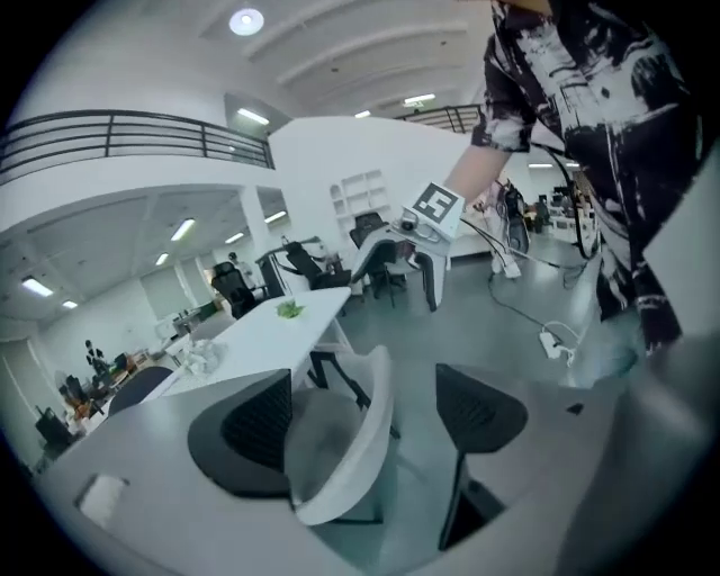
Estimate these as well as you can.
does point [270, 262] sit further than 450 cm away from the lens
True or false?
False

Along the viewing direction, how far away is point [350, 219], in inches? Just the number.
121.2

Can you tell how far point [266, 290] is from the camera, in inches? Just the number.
100.2

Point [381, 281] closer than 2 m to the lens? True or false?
False

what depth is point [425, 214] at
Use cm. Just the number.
24.2

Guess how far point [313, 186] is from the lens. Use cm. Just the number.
315.4

